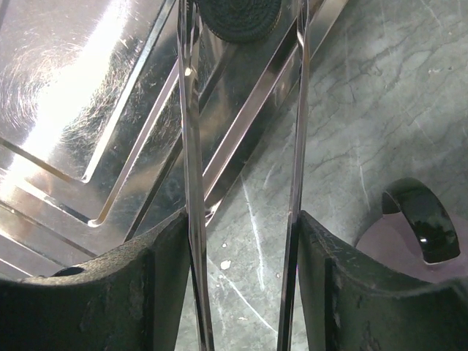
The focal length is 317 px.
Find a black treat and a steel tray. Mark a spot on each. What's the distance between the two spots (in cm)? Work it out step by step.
Black treat: pixel (239, 14), depth ≈ 16.9 cm
Steel tray: pixel (43, 96), depth ≈ 20.1 cm
Offset in the image plane ≈ 13.3 cm
Depth offset = 20.1 - 16.9 = 3.2 cm
Straight-line distance = √(offset in the image plane² + depth offset²) = √(13.3² + 3.2²) = 13.7 cm
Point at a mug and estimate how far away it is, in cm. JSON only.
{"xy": [419, 228], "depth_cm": 12.9}
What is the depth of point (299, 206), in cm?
20.2
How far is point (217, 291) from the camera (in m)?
0.232
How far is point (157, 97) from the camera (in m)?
0.197
